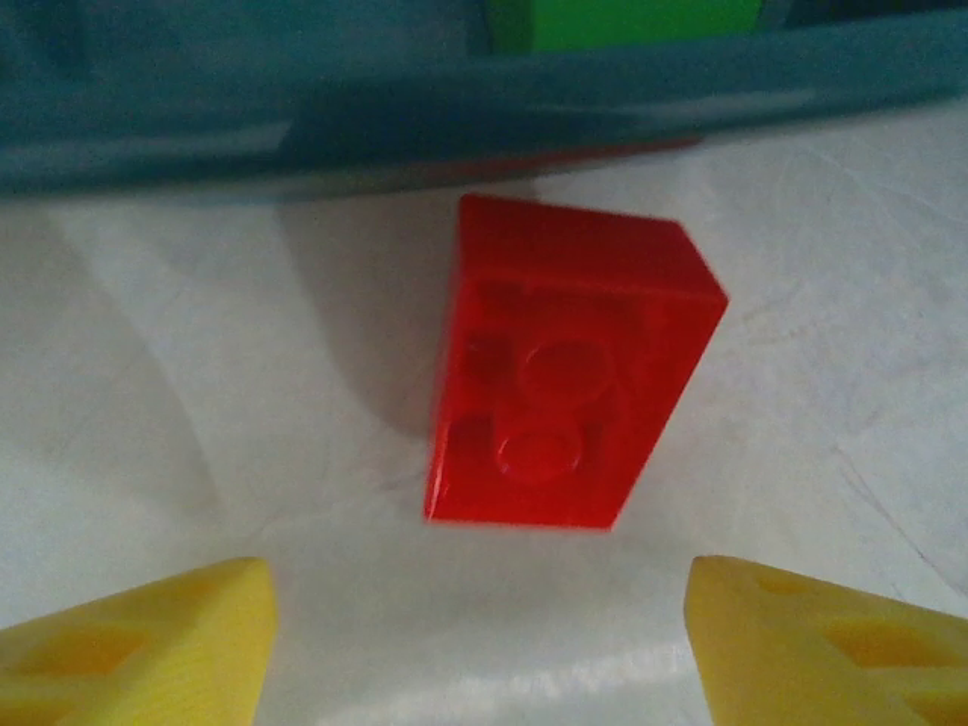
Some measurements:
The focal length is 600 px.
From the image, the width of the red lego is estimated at 3.1 cm.
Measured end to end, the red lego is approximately 4.6 cm.
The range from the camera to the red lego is 7.1 cm.
